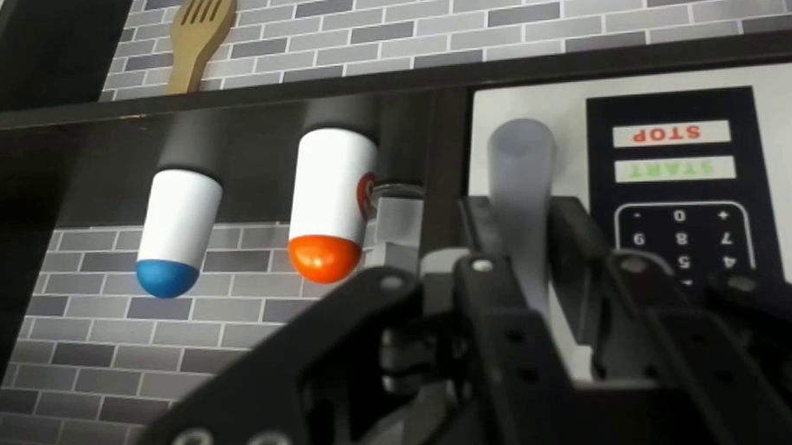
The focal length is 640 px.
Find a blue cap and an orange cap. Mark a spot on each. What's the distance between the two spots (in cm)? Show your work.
Blue cap: at (167, 279), depth ≈ 29.0 cm
Orange cap: at (322, 254), depth ≈ 23.7 cm
Difference in the image plane ≈ 8.0 cm
Depth difference = 29.0 - 23.7 = 5.3 cm
Distance = sqrt(difference in the image plane^2 + depth difference^2) = sqrt(8.0^2 + 5.3^2) = 9.6 cm
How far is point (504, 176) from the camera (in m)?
0.18
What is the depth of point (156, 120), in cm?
26.5
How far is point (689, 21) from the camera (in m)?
0.34
